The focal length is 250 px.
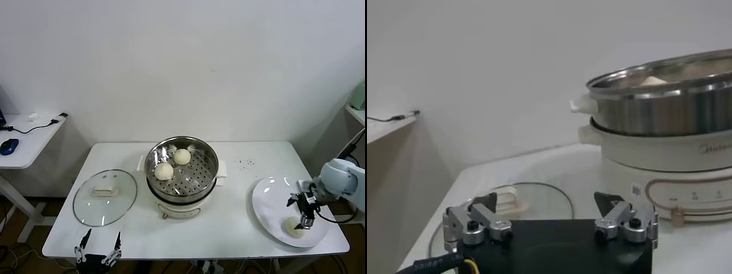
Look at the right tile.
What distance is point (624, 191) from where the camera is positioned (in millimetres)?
421

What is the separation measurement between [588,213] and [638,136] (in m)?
0.18

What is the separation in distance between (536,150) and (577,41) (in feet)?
1.17

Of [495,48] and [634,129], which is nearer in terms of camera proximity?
[634,129]

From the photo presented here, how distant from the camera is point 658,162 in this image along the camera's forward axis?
360mm

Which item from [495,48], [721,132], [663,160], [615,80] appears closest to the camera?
[721,132]

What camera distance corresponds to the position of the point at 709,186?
0.34 m

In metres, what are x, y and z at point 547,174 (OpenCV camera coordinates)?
(-0.005, 0.097, 0.645)

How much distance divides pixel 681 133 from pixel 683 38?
538mm

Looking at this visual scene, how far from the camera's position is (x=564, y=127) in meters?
0.80

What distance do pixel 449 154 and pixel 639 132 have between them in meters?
0.65

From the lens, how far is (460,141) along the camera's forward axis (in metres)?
0.80

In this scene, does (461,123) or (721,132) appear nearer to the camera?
(721,132)

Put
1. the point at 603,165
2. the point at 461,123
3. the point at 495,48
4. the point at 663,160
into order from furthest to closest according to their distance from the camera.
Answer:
1. the point at 461,123
2. the point at 495,48
3. the point at 603,165
4. the point at 663,160

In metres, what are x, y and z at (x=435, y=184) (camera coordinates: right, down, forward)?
(-0.406, 0.168, 0.841)

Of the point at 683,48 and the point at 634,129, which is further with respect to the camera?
the point at 683,48

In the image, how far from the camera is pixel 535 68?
0.74 m

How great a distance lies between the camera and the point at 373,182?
32.61 inches

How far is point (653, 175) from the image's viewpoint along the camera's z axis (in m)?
0.37

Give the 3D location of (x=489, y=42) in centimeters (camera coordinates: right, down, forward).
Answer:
(-17.8, -27.9, 71.4)

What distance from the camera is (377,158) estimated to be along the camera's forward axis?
2.632 feet

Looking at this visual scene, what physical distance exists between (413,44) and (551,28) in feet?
1.36

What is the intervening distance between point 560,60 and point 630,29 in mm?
214
